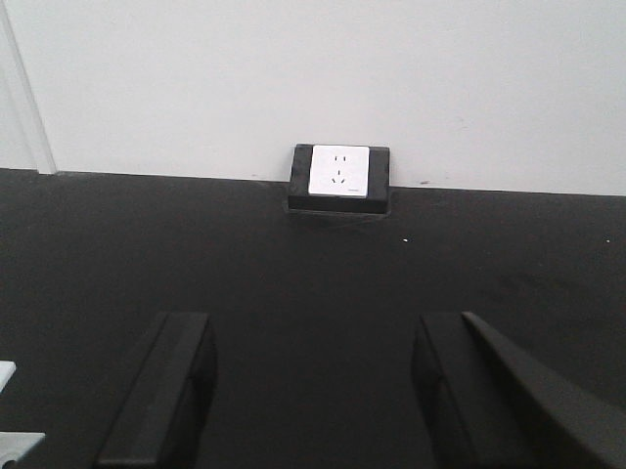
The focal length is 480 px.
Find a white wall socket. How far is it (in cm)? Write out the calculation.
Location: (339, 168)
Endpoints: (310, 168), (368, 172)
Span in pixels = √((368 - 310)² + (172 - 168)²) = 58 px
Actual span ≈ 8.5 cm
Depth = focal length × actual span / span in pixels = 480 × 8.5 / 58 = 70.3 cm
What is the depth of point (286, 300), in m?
0.544
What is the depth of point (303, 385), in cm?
44.4
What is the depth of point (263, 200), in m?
0.738
